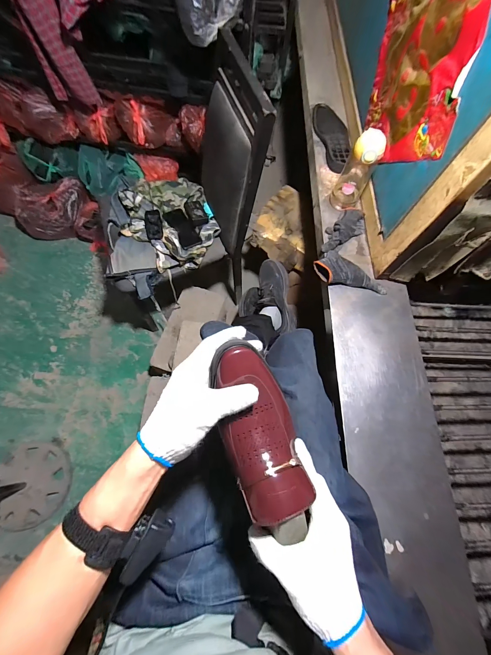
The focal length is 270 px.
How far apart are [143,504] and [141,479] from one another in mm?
32

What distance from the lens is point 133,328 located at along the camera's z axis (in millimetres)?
1352

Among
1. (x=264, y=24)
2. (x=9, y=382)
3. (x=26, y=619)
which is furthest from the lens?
(x=264, y=24)

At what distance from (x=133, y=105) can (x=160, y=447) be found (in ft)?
4.759

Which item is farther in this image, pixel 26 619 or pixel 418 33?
pixel 418 33

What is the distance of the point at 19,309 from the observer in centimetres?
131.9

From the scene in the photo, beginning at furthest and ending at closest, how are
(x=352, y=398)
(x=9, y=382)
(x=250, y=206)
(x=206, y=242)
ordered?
1. (x=9, y=382)
2. (x=206, y=242)
3. (x=250, y=206)
4. (x=352, y=398)

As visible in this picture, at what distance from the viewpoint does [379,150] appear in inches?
24.39

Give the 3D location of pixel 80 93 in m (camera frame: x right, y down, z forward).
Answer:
(-0.636, -0.903, 1.055)

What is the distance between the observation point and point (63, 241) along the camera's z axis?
147.8cm

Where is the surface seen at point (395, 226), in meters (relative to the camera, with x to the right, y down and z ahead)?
(0.344, -0.231, 0.627)

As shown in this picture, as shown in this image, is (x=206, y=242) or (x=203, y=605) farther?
(x=206, y=242)

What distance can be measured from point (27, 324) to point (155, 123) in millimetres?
1088

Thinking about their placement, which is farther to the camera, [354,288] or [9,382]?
[9,382]

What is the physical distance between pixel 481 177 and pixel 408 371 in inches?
15.52

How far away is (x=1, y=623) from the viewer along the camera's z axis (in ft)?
0.799

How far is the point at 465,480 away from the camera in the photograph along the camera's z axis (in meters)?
0.695

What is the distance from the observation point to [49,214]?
1379 mm

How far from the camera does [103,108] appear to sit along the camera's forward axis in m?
1.217

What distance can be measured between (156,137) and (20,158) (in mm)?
743

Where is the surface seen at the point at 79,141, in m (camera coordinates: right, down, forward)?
(-0.798, -0.893, 1.315)

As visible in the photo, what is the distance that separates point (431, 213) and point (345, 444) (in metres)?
0.480

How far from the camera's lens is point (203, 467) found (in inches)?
17.82
